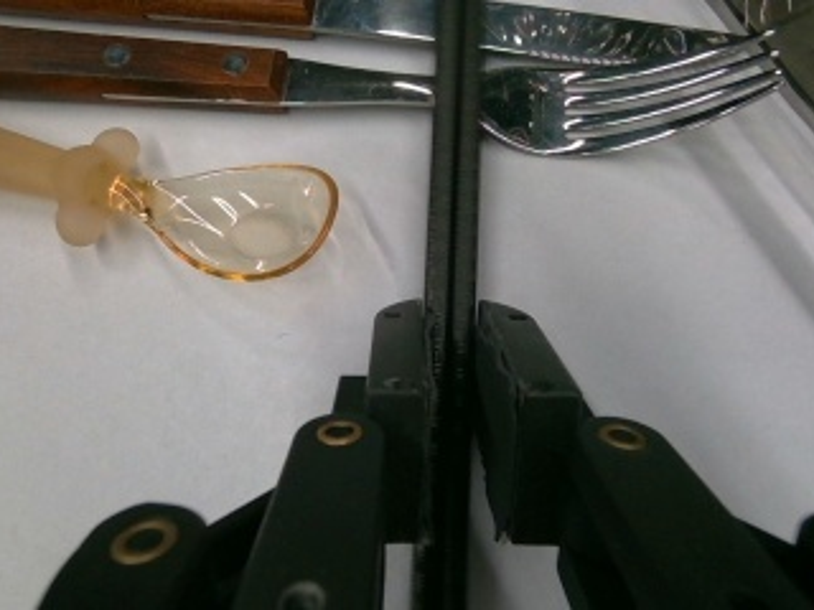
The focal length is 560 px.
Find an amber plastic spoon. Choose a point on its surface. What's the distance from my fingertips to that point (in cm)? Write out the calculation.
Where the fingertips would meet: at (437, 337), depth ≈ 11.2 cm
Amber plastic spoon: at (225, 222), depth ≈ 11.5 cm
Ahead = object depth - fingertip depth = 11.5 - 11.2 = 0.3 cm
Right of the fingertips ≈ -4.4 cm
Down from the fingertips ≈ -2.4 cm
Straight-line distance = sqrt(ahead^2 + right^2 + down^2) = sqrt(0.3^2 + (-4.4)^2 + (-2.4)^2) = 5.0 cm
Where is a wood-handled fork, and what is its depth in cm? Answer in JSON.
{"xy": [619, 97], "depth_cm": 12.4}
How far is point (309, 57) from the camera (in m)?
0.133
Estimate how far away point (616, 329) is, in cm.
11.1
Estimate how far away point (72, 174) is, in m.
0.109
